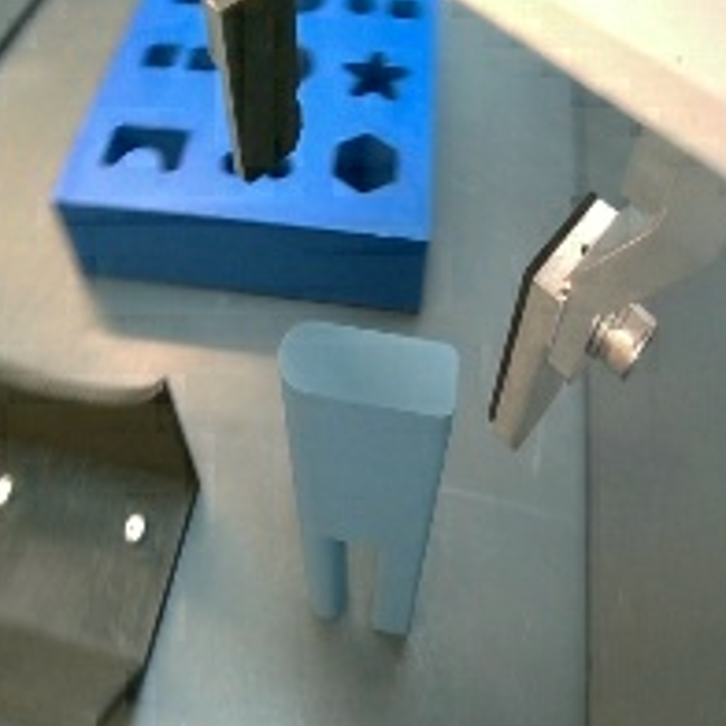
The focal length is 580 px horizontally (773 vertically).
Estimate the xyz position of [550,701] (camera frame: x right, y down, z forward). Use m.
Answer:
(0.088, 0.120, 0.270)

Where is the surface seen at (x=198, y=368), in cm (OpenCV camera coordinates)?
(-10.1, 0.3, 35.2)

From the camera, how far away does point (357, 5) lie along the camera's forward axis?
17.95 inches

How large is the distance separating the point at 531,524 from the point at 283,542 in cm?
13.3

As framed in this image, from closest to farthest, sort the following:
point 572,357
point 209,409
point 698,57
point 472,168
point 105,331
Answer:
point 698,57 < point 572,357 < point 209,409 < point 105,331 < point 472,168

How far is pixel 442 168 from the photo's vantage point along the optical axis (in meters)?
0.438

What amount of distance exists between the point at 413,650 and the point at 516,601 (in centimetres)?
5.6

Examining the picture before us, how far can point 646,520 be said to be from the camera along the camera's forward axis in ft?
0.918

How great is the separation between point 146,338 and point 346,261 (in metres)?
0.131

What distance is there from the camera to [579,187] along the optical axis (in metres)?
0.430

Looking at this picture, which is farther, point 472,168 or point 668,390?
point 472,168

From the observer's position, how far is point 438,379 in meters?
0.167

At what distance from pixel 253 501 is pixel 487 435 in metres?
0.135

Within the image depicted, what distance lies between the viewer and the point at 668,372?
11.98 inches

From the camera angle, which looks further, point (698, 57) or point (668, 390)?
point (668, 390)

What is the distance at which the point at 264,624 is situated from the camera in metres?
0.283

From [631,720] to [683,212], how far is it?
0.707 feet

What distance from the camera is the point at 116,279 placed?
382 mm

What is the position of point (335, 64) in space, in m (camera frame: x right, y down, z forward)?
(-0.020, -0.158, 0.408)

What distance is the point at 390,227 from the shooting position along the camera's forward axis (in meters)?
0.337

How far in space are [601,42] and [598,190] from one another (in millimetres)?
360

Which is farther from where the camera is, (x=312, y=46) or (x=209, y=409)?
(x=312, y=46)

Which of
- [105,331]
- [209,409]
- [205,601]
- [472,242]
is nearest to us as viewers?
[205,601]
